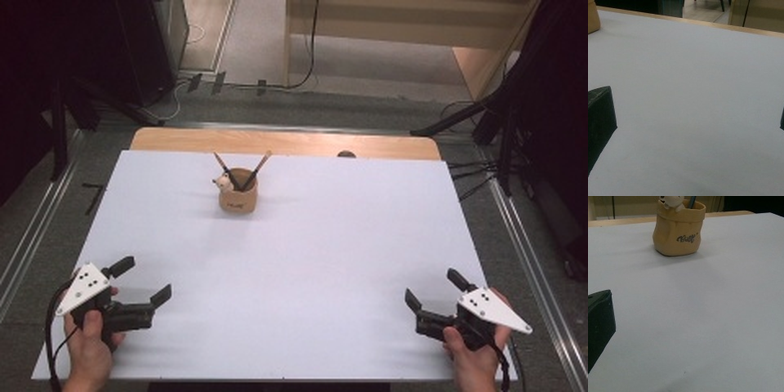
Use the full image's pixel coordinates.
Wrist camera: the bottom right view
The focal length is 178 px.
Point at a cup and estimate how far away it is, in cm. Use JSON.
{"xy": [679, 229], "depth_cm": 27.0}
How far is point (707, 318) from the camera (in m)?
0.200
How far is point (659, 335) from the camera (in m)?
0.174
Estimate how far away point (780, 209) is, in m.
1.237
